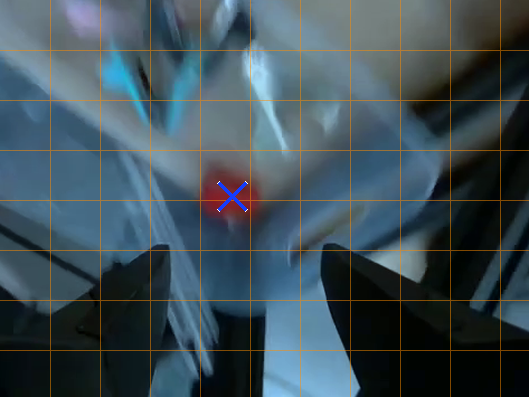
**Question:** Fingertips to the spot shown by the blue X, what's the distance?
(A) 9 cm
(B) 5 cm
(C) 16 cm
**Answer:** C

